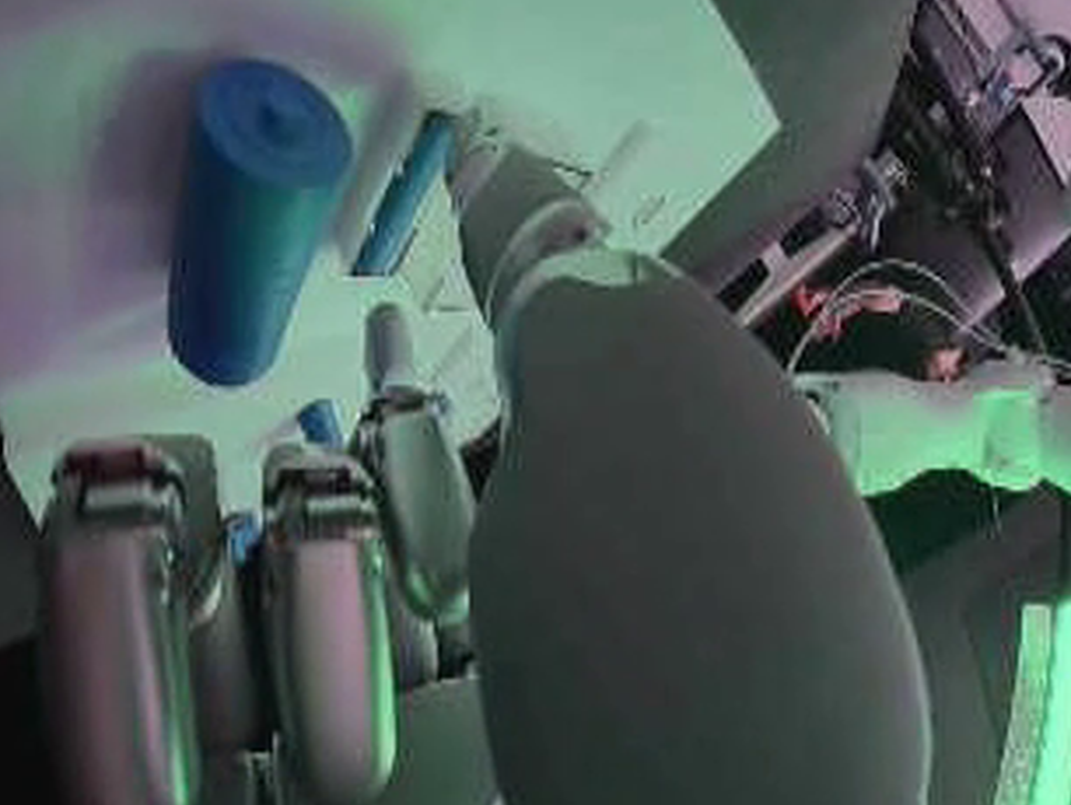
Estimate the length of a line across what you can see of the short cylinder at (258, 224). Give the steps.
Physical size ≈ 6.4 cm
Endpoints: (237, 386), (279, 66)
Size in the image = √((279 - 237)² + (386 - 66)²) = 323 px
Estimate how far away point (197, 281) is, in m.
0.09
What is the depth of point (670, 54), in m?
0.16
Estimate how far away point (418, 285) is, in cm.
17.2
